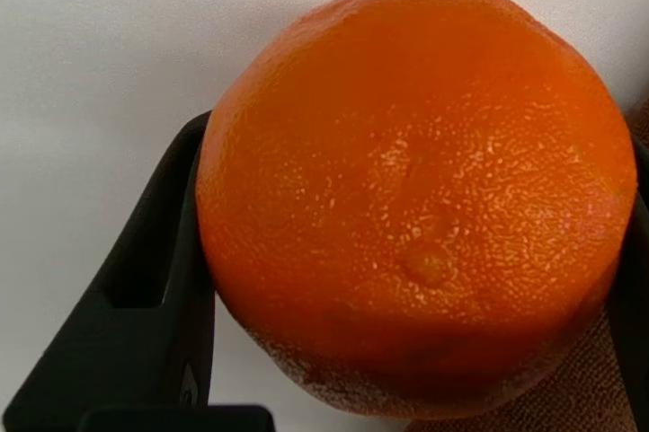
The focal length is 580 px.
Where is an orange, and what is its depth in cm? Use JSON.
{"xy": [418, 171], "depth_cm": 7.3}
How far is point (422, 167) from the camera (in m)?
0.073
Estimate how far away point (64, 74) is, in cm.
13.3
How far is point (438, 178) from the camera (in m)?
0.073
